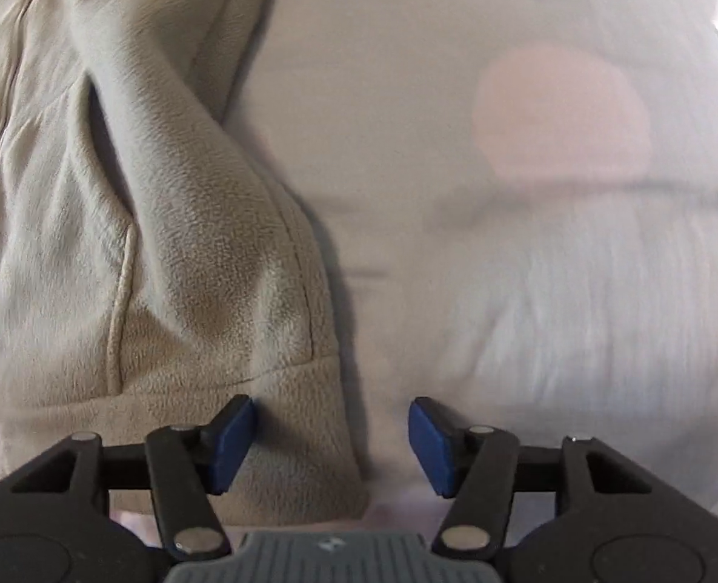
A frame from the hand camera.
How much more distant from the viewpoint is pixel (x=624, y=86) than pixel (x=574, y=499)?
2.9 inches.
Work out how far pixel (x=624, y=86) is from pixel (x=280, y=52).
5.8 inches.
Is it pixel (x=280, y=52) or pixel (x=277, y=420) that's farther from the camera?
Pixel (x=280, y=52).
Guess how far pixel (x=279, y=102) is from the lens.
7.1 inches.
What is the depth value of pixel (x=482, y=121)?
6.1 inches.
